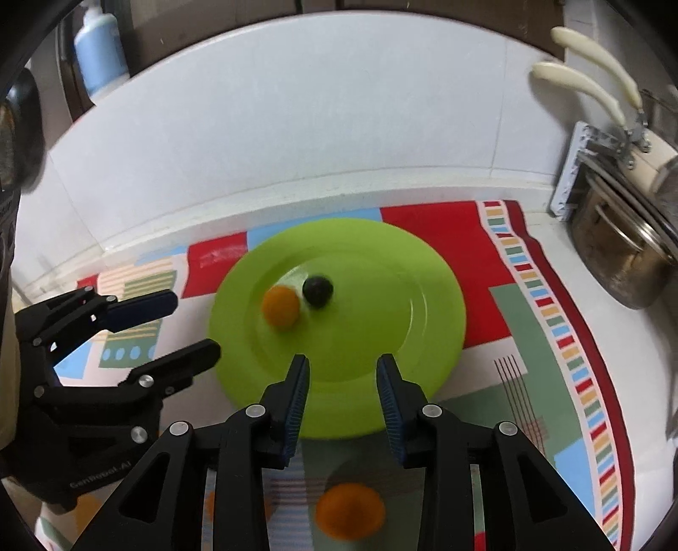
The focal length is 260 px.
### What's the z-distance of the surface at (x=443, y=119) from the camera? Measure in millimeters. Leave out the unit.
226

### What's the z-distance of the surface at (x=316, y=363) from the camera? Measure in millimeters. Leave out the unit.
197

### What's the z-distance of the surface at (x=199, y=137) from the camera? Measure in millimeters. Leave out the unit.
211

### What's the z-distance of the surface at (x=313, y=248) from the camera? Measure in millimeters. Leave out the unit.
268

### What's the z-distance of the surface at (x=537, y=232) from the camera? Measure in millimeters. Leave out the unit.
280

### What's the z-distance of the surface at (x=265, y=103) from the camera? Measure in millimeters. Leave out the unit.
199

